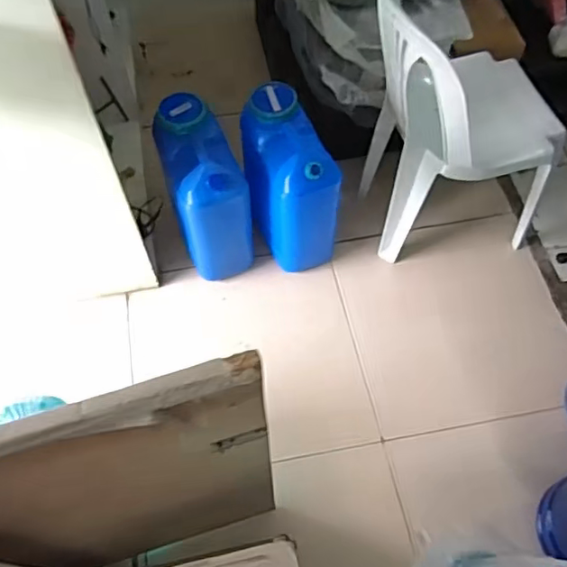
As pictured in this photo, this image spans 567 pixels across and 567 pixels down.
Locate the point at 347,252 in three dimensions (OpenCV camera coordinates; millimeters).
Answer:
(176, -84, 1581)

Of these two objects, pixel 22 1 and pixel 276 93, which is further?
pixel 276 93

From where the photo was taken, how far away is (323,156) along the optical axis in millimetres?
1260

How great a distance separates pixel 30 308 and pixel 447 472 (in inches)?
44.34

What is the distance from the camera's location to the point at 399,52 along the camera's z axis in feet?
3.576

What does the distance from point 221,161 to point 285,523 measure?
0.867 meters

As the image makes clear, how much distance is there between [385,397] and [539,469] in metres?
0.386

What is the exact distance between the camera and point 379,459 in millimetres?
1308

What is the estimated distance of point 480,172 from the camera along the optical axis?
4.026 ft

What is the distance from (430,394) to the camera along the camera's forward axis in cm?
145.6

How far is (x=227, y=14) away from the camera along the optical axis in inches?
72.08

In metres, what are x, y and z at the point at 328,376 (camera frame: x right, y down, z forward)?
(0.116, 0.246, 1.481)

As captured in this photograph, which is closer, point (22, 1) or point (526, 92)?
point (22, 1)

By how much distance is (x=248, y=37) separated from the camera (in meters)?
1.898

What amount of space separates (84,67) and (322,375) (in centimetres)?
104.6

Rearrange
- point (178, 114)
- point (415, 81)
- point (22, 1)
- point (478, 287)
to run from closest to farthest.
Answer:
1. point (22, 1)
2. point (415, 81)
3. point (178, 114)
4. point (478, 287)

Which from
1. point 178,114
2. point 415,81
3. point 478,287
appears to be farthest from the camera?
point 478,287

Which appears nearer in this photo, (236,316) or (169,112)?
(169,112)

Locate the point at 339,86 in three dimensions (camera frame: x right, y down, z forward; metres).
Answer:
(0.133, -0.478, 1.384)

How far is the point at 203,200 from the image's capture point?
50.20 inches

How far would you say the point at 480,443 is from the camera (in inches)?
55.43

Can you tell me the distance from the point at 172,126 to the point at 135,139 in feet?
1.258

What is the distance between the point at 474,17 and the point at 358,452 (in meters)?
1.159
